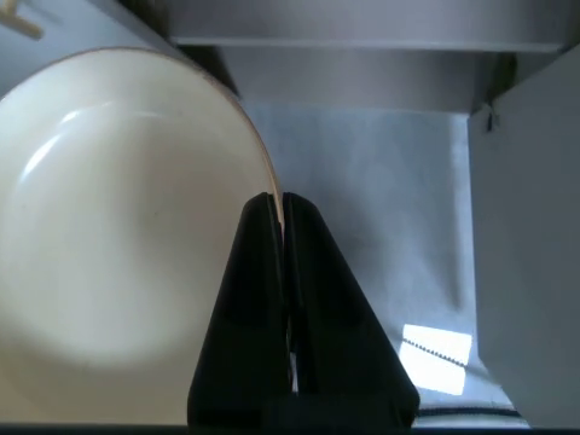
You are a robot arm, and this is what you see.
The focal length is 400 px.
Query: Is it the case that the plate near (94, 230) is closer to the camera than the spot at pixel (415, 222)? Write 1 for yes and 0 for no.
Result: 1
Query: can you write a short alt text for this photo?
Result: black gripper fingers at the rim of a cream dish, seen from a wrist camera.
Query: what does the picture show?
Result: a close-up of two black gripper fingers at the edge of a round, shiny cream dish, with grey panels and a grey surface to the right.
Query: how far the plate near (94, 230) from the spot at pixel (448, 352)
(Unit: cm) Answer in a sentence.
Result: They're about 80.0 centimetres apart.
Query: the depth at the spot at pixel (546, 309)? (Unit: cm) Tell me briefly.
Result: Roughly 38.9 centimetres.
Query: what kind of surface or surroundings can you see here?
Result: it's a smooth grey surface with grey panels around it and a bright patch of light near the bottom right.
